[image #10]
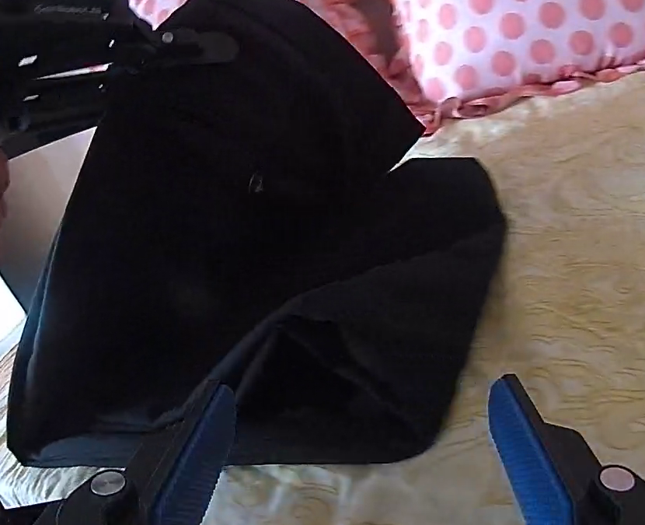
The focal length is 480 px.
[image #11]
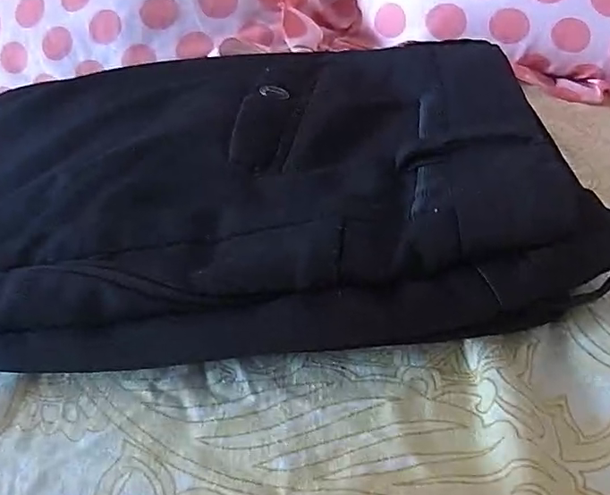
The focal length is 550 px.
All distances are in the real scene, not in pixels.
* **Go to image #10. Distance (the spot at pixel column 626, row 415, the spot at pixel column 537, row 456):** 6.3 centimetres
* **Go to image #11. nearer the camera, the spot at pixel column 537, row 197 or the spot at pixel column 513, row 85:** The spot at pixel column 537, row 197
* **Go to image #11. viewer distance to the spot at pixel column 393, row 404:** 13.8 centimetres
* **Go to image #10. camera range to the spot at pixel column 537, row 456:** 8.0 centimetres
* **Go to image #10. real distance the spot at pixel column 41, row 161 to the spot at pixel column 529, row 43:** 96.3 centimetres
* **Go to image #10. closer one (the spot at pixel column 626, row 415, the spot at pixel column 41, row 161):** The spot at pixel column 626, row 415
